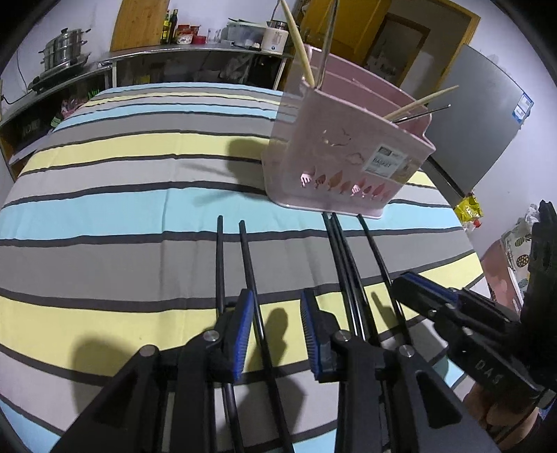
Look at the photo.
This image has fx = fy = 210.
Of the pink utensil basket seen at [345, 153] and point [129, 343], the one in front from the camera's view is point [129, 343].
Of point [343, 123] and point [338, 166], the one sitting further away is point [338, 166].
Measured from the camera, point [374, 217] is 23.0 cm away.
